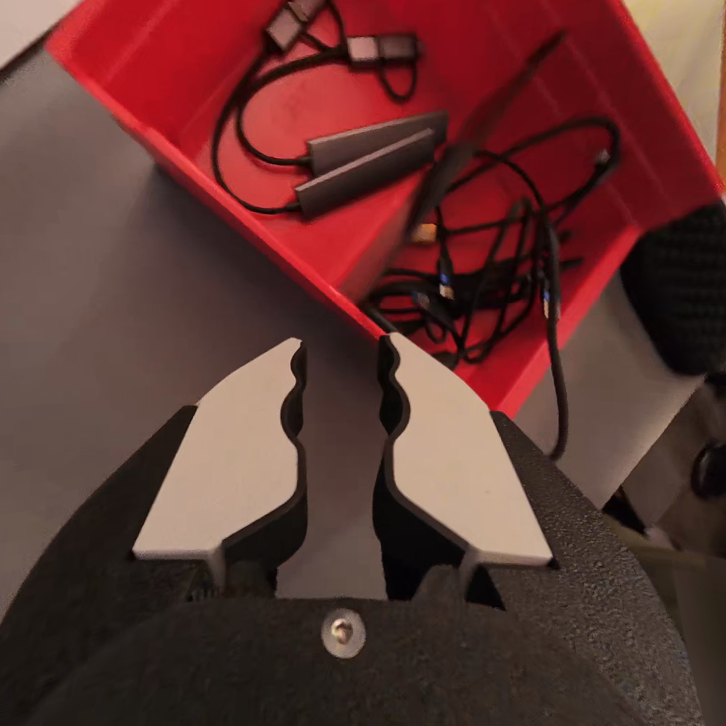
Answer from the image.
Query: distance camera the spot at pixel (693, 528)
Result: 1679 mm
Query: closer one? the spot at pixel (65, 549) / the spot at pixel (199, 69)
Result: the spot at pixel (65, 549)
Query: What is the true 3D distance from the grey table at (43, 306) to the red bin at (170, 111)?
Result: 131 mm
Query: Tell me if the spot at pixel (344, 74) is farther away than the red bin at (170, 111).
Result: yes
Query: i need the depth for the grey table at (43, 306)
Result: 211 mm
Query: What is the depth value of the spot at pixel (647, 376)?
Result: 394 mm
Query: Next, the distance between the spot at pixel (647, 376) and the spot at pixel (682, 69).
Result: 282 mm
